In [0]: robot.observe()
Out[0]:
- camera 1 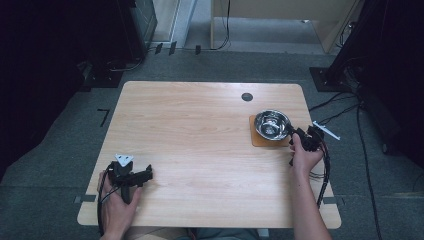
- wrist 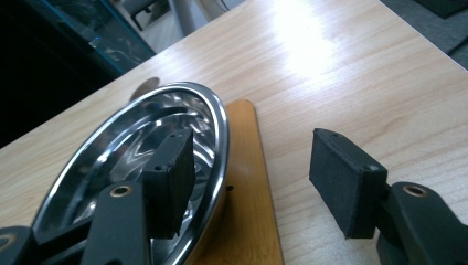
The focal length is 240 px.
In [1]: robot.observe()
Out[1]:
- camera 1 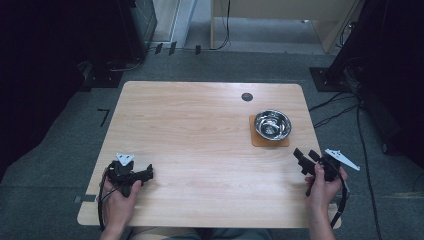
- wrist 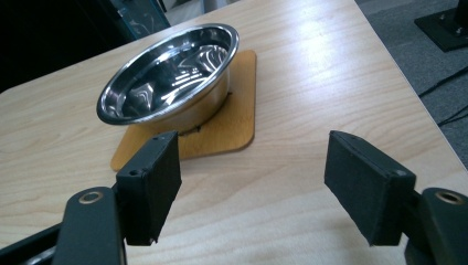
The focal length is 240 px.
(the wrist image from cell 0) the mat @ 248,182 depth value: 139 millimetres
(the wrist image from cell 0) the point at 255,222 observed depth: 124 millimetres
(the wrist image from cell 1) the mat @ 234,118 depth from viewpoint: 200 millimetres
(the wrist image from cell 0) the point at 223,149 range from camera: 94 millimetres
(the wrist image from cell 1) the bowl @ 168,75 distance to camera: 256 millimetres
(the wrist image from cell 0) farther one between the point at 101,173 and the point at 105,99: the point at 105,99
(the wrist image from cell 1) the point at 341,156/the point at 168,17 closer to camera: the point at 341,156
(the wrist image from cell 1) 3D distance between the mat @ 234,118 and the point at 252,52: 100 millimetres
